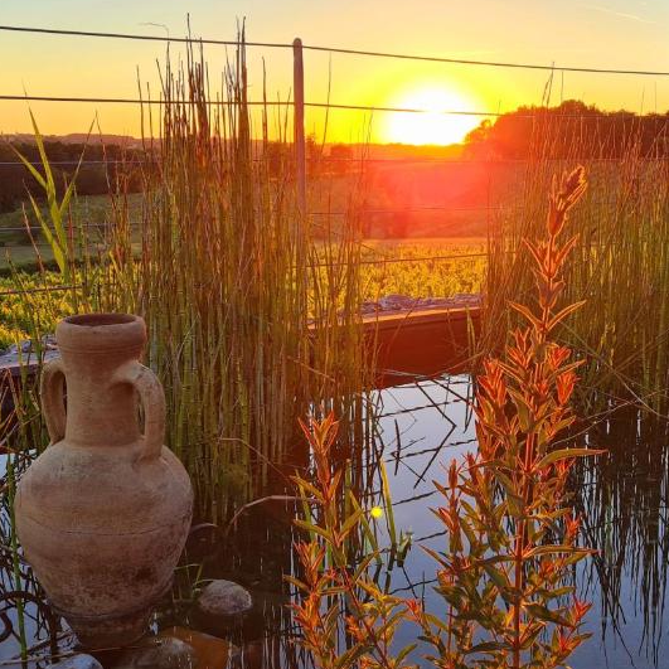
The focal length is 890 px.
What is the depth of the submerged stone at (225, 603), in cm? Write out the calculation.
Opposite edges: (196, 601), (253, 601)
Physical size ≈ 11.2 cm
Size in pixels = 253 - 196 = 57 px
Depth = focal length × physical size / size in pixels = 890 × 11.2 / 57 = 174.9 cm
